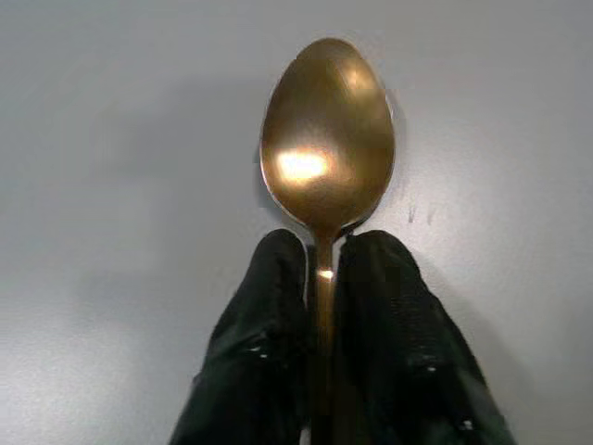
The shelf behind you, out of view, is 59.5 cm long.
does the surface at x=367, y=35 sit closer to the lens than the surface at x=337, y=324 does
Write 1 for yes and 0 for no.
0
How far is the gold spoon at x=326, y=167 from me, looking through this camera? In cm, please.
Around 10.3 cm.
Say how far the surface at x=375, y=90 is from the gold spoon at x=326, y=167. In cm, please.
My estimate is 2.7 cm.
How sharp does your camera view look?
Slightly soft and grainy.
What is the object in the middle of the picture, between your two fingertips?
It's a gold-coloured metal spoon.
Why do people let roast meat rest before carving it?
Resting lets the juices settle back into the meat, so less runs out when it's cut.
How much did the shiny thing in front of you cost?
I can't tell its price from the photo.
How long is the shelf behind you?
The shelf behind me is 59.5 cm long.
